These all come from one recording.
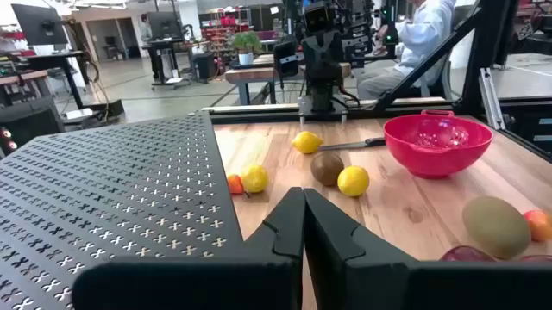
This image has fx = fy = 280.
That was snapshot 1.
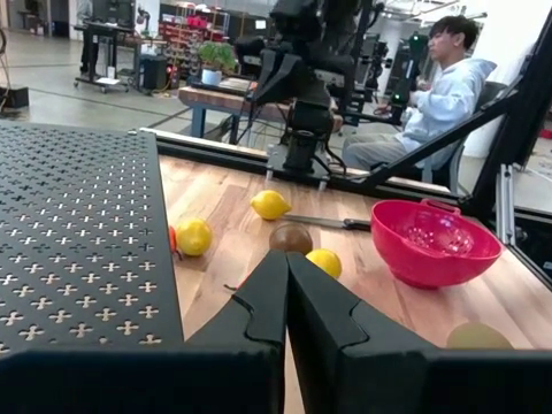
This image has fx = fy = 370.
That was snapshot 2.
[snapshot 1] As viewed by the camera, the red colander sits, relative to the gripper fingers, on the right.
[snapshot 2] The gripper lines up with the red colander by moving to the right.
